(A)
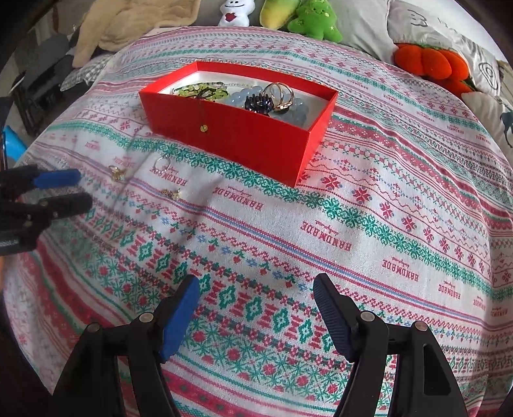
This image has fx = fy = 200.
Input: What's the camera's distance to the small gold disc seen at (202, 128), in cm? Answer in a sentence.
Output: The photo places the small gold disc seen at (202, 128) at a depth of 15.1 centimeters.
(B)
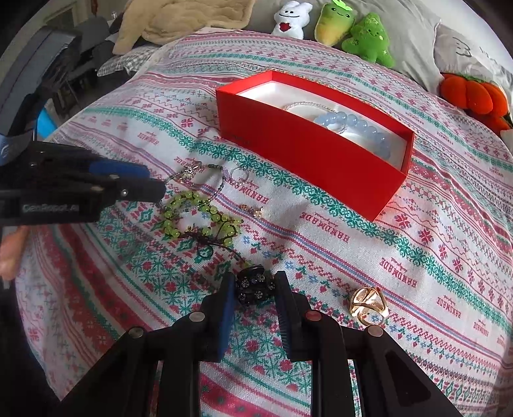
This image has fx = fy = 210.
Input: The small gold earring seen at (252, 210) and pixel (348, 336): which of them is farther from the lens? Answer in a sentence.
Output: Seen from the camera, of the small gold earring seen at (252, 210) and pixel (348, 336) the further one is the small gold earring seen at (252, 210).
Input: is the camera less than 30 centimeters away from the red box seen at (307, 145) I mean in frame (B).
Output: Yes
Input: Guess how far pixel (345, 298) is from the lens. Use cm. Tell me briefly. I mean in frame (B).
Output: Pixel (345, 298) is at a depth of 11.8 centimeters.
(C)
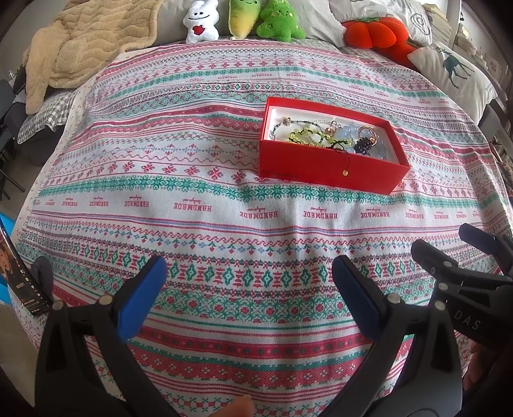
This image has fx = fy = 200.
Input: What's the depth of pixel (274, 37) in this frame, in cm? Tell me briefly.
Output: From the lens, pixel (274, 37) is about 48.0 centimeters away.
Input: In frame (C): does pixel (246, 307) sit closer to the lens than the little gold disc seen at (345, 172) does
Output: Yes
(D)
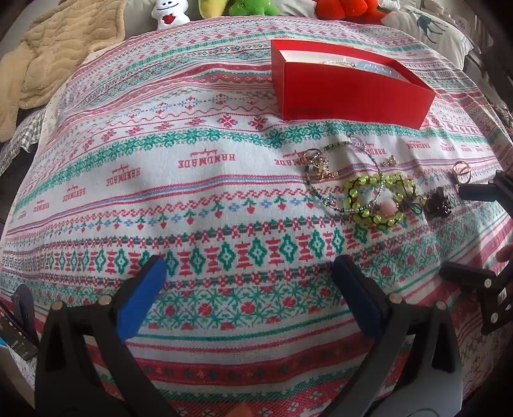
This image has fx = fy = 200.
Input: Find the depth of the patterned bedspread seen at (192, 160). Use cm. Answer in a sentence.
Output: The patterned bedspread seen at (192, 160) sits 13.6 centimeters from the camera.
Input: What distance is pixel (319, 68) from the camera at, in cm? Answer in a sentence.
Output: From the look of it, pixel (319, 68) is 12.4 centimeters from the camera.
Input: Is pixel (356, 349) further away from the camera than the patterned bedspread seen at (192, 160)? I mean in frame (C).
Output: No
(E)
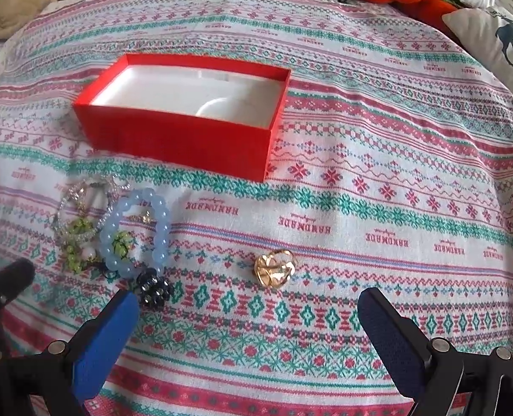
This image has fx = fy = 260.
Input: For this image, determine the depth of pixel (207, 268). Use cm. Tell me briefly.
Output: The depth of pixel (207, 268) is 17.4 centimeters.
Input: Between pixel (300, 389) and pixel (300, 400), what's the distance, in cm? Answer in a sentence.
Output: Measured in 3D, the distance from pixel (300, 389) to pixel (300, 400) is 0.8 centimeters.
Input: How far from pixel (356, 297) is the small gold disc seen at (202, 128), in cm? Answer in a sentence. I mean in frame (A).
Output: The direct distance between the small gold disc seen at (202, 128) and pixel (356, 297) works out to 17.3 centimeters.
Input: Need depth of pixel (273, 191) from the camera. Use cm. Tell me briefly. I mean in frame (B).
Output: Pixel (273, 191) lies at roughly 16.8 centimeters from the camera.
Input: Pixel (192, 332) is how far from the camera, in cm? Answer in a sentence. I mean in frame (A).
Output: From the look of it, pixel (192, 332) is 9.5 centimeters from the camera.
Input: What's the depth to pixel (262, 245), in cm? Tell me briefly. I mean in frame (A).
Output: Pixel (262, 245) sits 13.4 centimeters from the camera.
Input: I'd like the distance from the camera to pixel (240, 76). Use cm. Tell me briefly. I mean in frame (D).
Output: Pixel (240, 76) appears at a camera distance of 21.5 centimeters.
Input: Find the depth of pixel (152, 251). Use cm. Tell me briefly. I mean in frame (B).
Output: The distance between the lens and pixel (152, 251) is 13.1 centimeters.
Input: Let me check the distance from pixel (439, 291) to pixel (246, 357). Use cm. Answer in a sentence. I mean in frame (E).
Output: The actual distance between pixel (439, 291) and pixel (246, 357) is close to 16.4 centimeters.
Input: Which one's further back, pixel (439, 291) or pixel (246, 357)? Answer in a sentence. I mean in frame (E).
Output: Between pixel (439, 291) and pixel (246, 357), the one lying at greater depth is pixel (439, 291).
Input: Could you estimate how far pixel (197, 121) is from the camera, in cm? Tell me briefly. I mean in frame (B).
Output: The camera sees pixel (197, 121) at a depth of 22.9 centimeters.
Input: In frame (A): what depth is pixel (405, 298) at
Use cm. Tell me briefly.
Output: Pixel (405, 298) is at a depth of 11.2 centimeters.
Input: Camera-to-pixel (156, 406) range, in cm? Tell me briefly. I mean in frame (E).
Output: Pixel (156, 406) lies at roughly 11.4 centimeters from the camera.
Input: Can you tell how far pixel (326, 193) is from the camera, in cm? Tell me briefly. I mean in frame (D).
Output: Along the camera's viewing axis, pixel (326, 193) is 12.7 centimeters out.
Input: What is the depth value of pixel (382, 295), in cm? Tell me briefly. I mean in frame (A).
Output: Pixel (382, 295) is at a depth of 11.5 centimeters.
